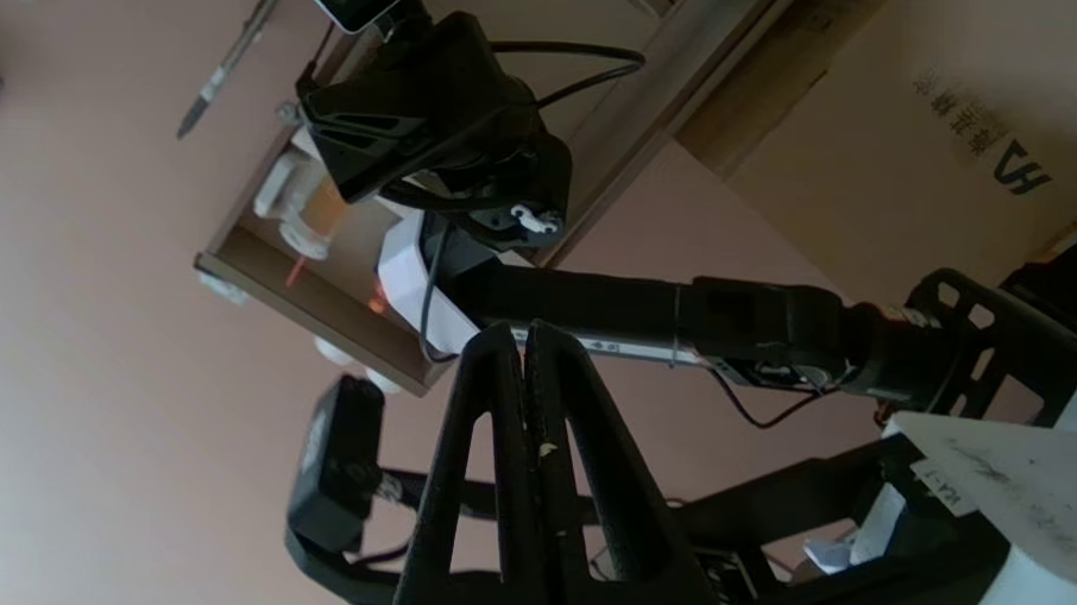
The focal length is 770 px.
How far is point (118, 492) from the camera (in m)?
1.81
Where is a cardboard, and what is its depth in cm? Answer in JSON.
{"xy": [837, 145], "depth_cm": 125.8}
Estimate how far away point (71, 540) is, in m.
1.86
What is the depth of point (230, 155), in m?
1.44
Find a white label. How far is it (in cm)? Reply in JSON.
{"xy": [926, 468], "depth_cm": 39.0}
